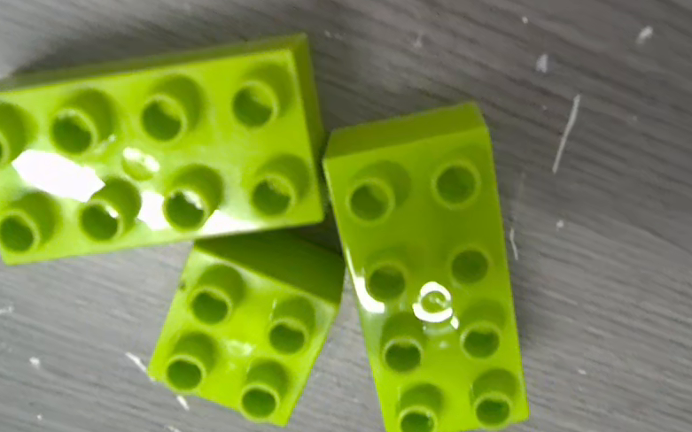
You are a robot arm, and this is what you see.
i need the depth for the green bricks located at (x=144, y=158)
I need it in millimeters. Maybe 114mm.
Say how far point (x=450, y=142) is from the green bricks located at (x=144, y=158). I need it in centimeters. I get 5.6cm.
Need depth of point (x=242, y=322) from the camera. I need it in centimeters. 12.6cm, roughly.
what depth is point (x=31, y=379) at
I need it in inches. The depth is 6.4in.
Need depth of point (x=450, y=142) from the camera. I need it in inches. Point (x=450, y=142) sits about 4.2in away.
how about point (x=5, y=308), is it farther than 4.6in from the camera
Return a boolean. true
